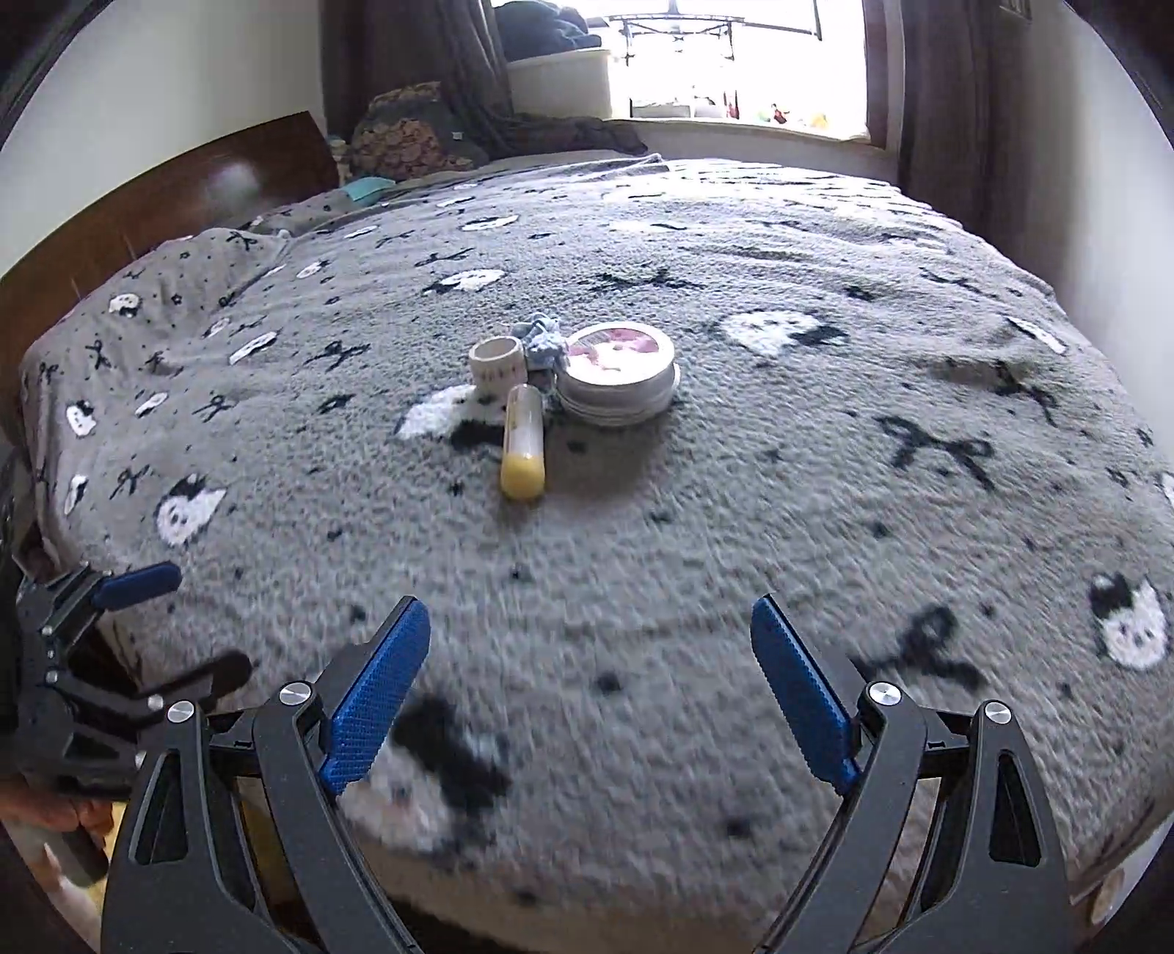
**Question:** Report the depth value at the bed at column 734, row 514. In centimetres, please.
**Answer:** 18.4 cm

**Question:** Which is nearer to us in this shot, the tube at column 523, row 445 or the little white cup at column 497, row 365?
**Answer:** The tube

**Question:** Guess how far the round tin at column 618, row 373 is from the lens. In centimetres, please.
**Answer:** 22.4 cm

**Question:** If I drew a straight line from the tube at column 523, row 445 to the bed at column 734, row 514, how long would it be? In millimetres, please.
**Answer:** 101 mm

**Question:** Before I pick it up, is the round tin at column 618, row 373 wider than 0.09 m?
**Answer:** No

